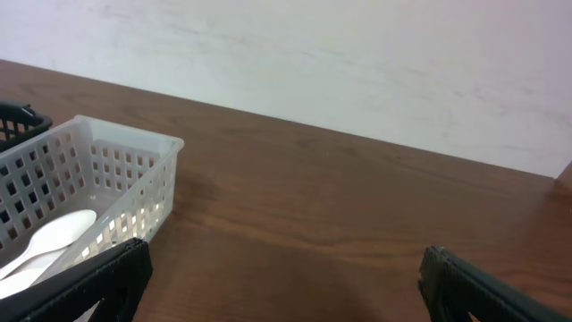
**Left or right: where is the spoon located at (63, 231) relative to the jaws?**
Left

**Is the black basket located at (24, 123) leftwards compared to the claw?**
Yes

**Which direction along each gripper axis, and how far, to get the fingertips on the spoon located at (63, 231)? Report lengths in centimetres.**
Left by 21.6 centimetres, then down by 10.9 centimetres, then forward by 15.3 centimetres

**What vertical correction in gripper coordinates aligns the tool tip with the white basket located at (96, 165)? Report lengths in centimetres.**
Down by 7.1 centimetres

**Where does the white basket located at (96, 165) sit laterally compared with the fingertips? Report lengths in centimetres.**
Left by 21.6 centimetres

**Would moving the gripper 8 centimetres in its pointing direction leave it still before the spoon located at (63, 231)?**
Yes

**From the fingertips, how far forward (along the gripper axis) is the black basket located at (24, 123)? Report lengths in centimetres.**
21.1 centimetres

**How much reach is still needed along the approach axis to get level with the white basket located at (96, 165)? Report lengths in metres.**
0.223 metres

